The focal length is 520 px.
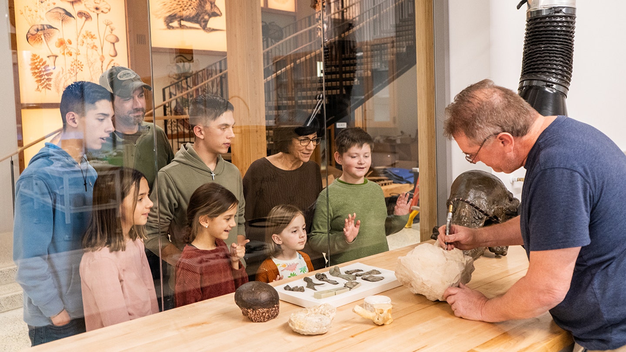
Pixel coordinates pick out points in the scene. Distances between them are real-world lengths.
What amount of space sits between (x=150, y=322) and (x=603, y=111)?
3148 millimetres

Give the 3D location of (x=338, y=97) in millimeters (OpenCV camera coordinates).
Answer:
(140, -435, 2842)

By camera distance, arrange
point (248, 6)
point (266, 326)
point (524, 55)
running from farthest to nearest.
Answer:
point (524, 55)
point (248, 6)
point (266, 326)

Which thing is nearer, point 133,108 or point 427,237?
point 133,108

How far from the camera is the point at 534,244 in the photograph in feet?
5.38

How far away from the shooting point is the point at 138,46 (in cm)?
214

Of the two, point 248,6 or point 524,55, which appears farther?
point 524,55

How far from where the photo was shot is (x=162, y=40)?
220cm

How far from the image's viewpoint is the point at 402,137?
3.21 m

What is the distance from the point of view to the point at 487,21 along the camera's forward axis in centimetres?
348

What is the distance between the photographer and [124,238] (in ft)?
7.19

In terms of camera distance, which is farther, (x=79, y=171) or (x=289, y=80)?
(x=289, y=80)

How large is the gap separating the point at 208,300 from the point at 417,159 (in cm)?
169

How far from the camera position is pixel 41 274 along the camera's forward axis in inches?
77.5

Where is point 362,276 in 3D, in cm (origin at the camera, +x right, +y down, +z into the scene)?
(23, 47, 242)

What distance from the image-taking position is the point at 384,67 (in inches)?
120

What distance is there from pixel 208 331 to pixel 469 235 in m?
1.17

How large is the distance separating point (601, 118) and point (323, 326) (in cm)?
270

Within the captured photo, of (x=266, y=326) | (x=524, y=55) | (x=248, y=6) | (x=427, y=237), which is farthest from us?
(x=427, y=237)

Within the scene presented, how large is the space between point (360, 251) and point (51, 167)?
1.74 meters

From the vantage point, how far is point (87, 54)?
2035 millimetres

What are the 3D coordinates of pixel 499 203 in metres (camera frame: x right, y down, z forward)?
(1.03, 0.15, 2.84)

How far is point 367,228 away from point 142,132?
1457 mm
